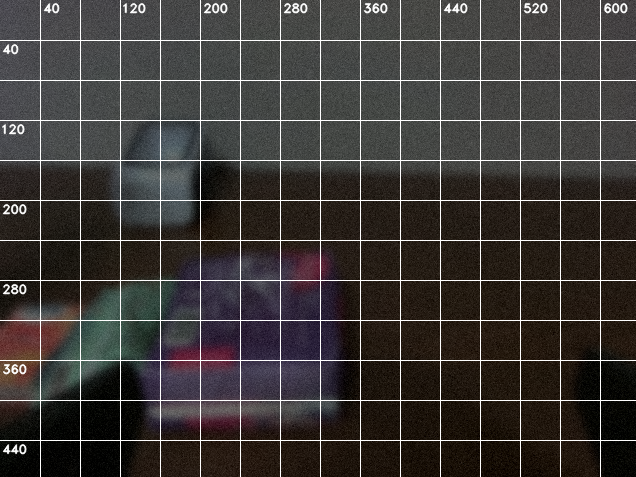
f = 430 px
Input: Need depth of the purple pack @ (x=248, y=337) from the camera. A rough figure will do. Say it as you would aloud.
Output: ten inches
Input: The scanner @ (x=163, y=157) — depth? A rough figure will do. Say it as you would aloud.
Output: nineteen inches
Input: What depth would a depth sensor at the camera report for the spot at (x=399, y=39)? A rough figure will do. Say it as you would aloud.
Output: twenty inches
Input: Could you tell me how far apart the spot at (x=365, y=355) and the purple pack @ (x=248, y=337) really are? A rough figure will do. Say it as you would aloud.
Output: four inches
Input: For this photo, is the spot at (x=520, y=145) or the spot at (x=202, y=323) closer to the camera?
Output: the spot at (x=202, y=323)
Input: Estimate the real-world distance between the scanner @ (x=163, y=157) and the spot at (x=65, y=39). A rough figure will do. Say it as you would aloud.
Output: nine inches
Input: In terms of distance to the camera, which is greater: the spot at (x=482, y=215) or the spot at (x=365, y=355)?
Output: the spot at (x=482, y=215)
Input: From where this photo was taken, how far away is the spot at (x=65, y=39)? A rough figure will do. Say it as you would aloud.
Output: twenty-two inches
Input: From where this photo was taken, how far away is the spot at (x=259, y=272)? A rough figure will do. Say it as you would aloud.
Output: twelve inches
